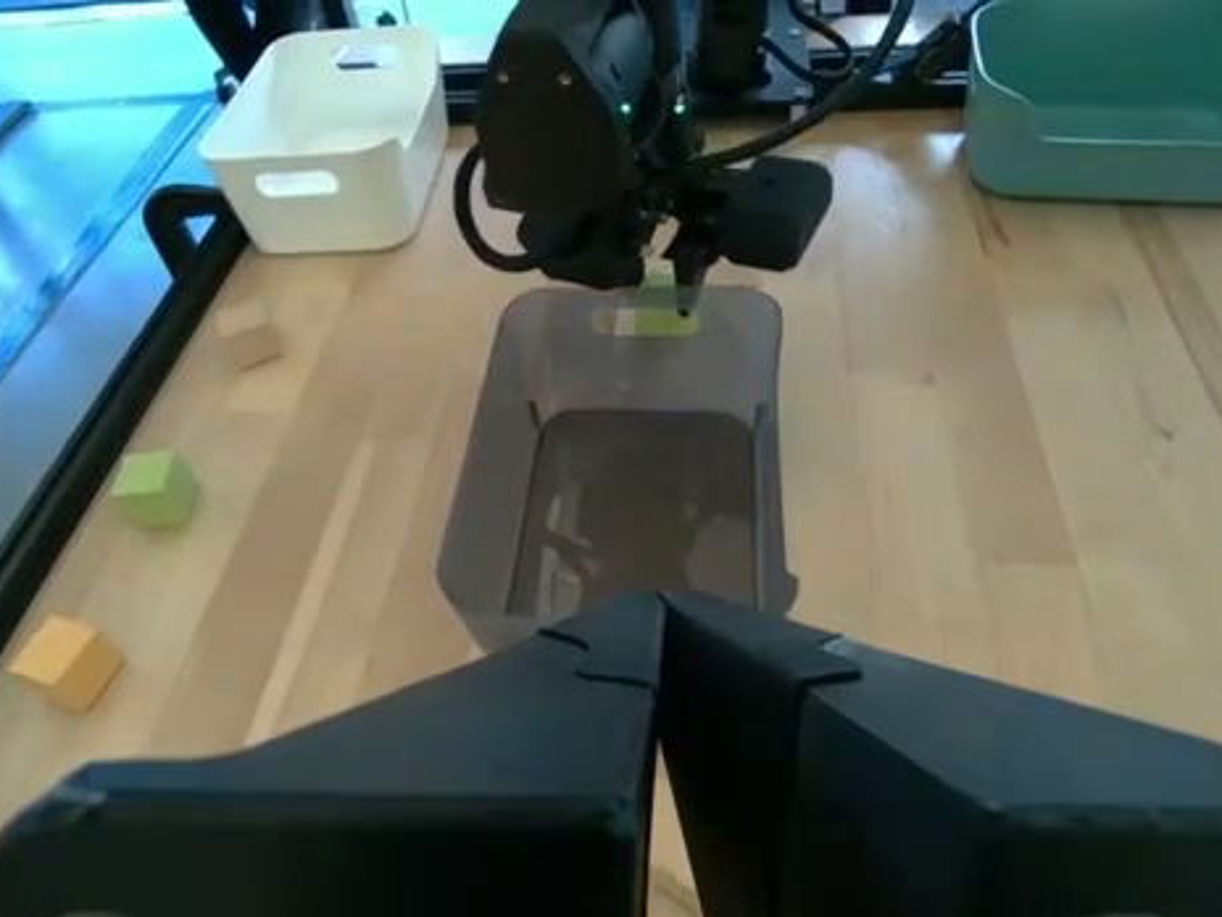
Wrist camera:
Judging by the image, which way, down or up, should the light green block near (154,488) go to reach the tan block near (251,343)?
up
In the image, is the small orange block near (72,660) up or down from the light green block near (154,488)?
down
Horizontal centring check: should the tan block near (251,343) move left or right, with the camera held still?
right
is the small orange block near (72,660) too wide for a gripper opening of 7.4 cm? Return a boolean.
False
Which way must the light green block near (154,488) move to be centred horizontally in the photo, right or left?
right
